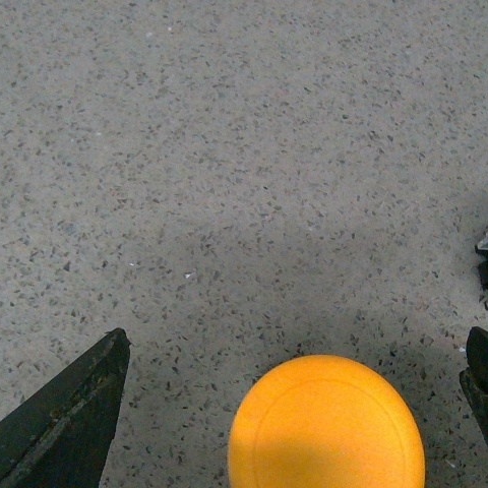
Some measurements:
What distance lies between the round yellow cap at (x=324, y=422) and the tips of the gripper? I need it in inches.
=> 1 in
